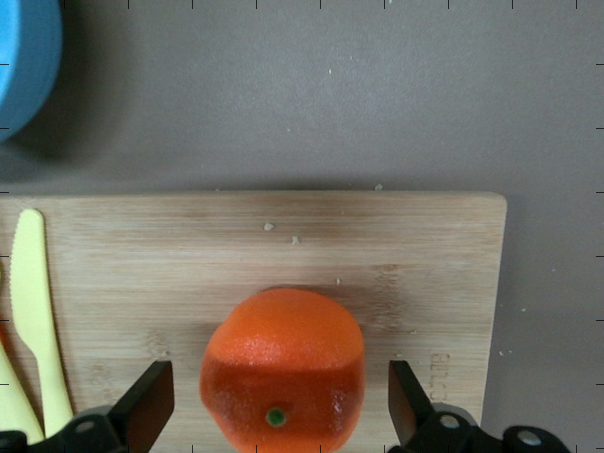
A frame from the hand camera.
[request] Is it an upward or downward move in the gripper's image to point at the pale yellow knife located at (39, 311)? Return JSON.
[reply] {"value": "up"}
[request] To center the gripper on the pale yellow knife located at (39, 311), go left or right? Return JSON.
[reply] {"value": "left"}
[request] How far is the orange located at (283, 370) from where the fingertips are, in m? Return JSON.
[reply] {"value_m": 0.024}
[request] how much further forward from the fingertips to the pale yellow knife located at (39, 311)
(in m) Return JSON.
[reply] {"value_m": 0.028}
